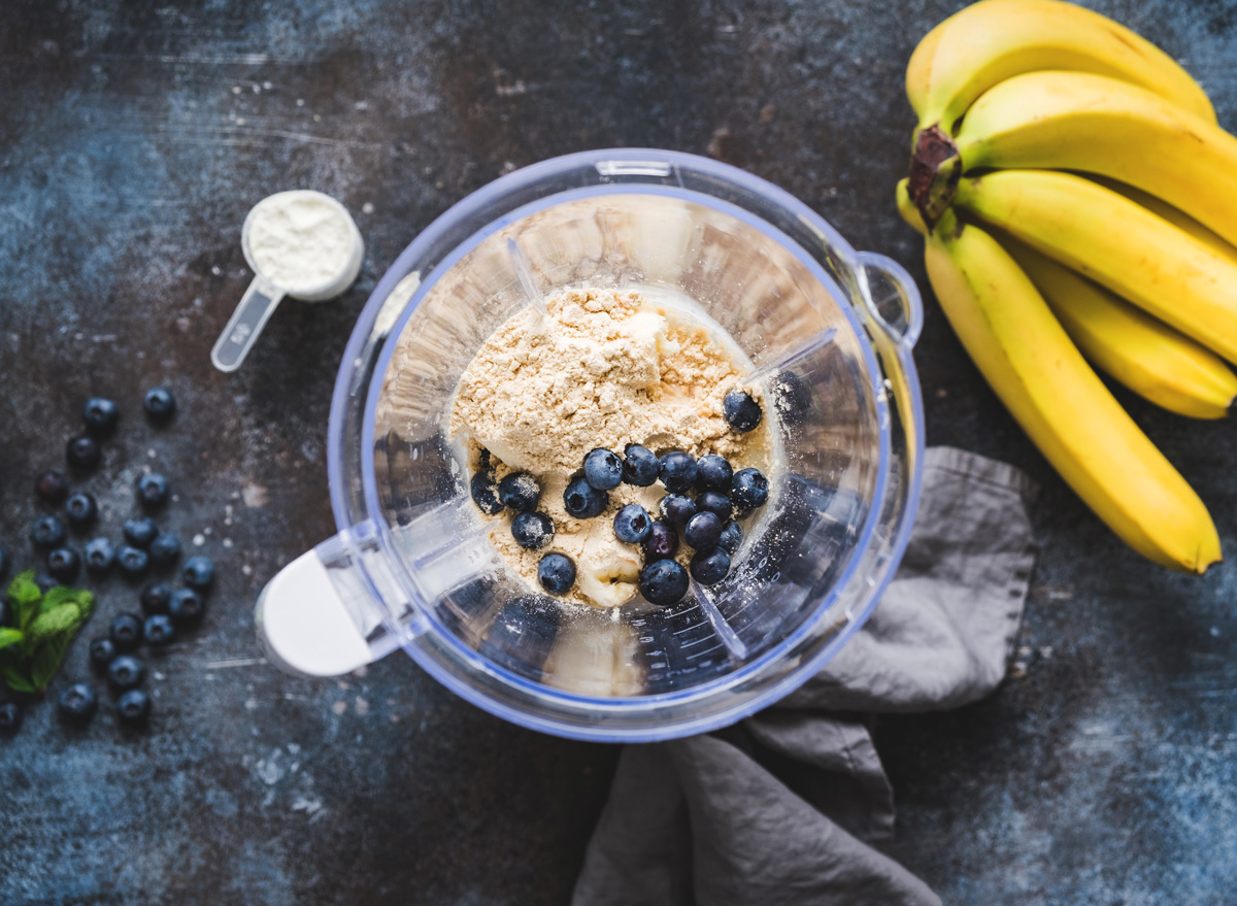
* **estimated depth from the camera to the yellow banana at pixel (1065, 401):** 0.419 meters
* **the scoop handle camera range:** 0.445 meters
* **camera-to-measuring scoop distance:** 0.441 meters
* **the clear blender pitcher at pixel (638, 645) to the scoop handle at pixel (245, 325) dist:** 0.202 meters
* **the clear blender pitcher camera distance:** 0.380 meters
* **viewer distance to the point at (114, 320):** 0.464 meters
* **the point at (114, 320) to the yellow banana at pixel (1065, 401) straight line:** 0.376 meters
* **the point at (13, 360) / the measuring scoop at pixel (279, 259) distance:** 0.126 meters
